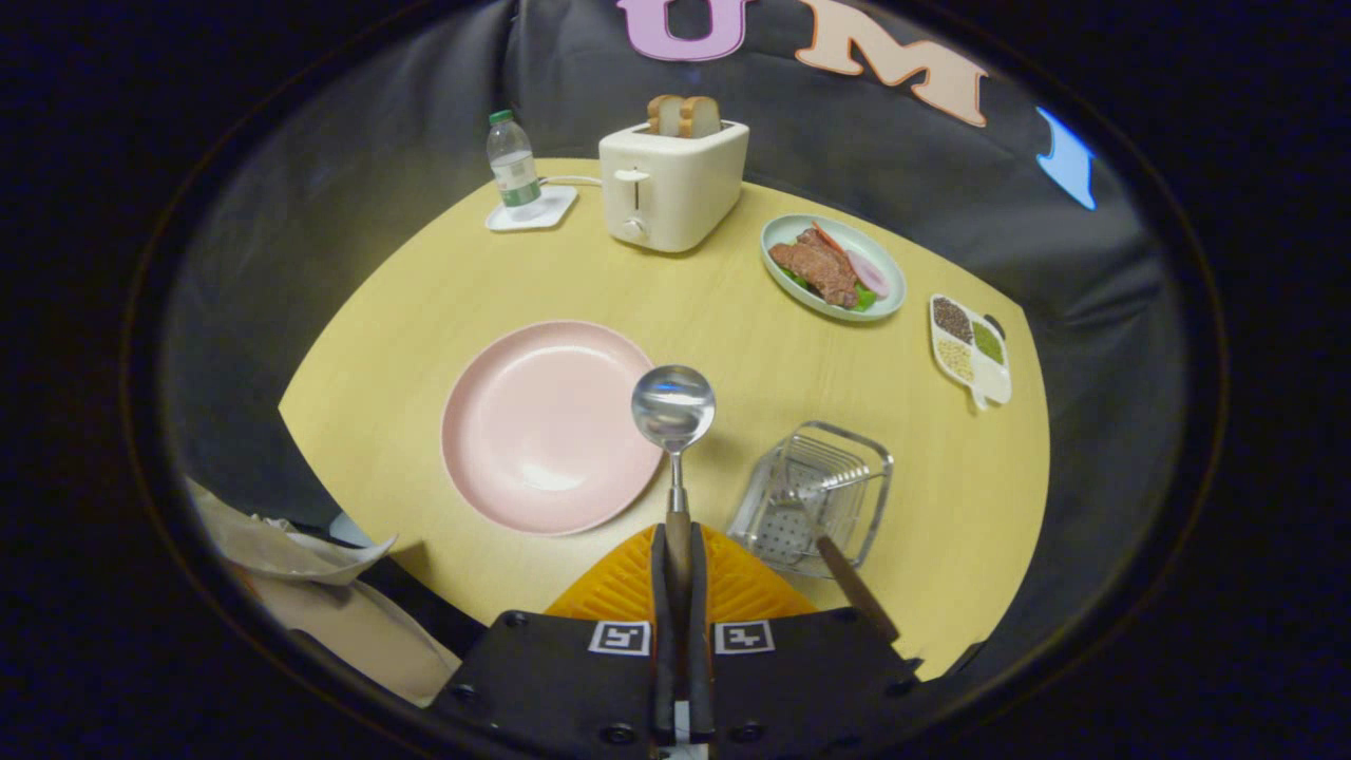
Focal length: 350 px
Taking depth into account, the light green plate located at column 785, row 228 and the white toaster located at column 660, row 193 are 20.3 centimeters apart.
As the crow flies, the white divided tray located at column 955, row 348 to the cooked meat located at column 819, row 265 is 21.8 centimeters.
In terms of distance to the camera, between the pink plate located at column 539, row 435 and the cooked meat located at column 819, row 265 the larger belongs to the cooked meat.
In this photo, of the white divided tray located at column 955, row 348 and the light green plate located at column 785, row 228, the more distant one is the light green plate.
